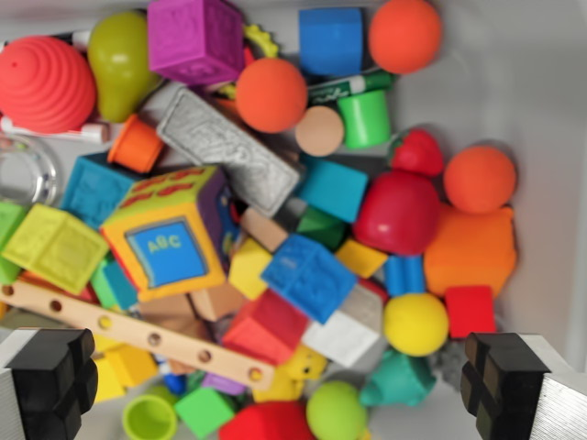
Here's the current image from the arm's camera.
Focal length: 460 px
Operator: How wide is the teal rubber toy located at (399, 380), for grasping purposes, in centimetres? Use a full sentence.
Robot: In reality, the teal rubber toy located at (399, 380) is 6.7 centimetres wide.
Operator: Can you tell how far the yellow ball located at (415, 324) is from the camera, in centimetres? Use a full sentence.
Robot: From the lens, the yellow ball located at (415, 324) is about 43.6 centimetres away.
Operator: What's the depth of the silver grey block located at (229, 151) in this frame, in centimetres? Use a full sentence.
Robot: The silver grey block located at (229, 151) sits 39.7 centimetres from the camera.
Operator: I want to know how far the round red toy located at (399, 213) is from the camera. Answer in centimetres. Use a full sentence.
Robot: Looking through the camera, the round red toy located at (399, 213) is about 39.7 centimetres away.
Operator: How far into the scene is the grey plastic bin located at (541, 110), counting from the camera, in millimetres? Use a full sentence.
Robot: Relative to the camera, the grey plastic bin located at (541, 110) sits at a depth of 392 millimetres.
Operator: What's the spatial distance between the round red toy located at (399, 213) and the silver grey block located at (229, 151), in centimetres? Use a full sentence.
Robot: The direct distance between the round red toy located at (399, 213) and the silver grey block located at (229, 151) works out to 15.4 centimetres.
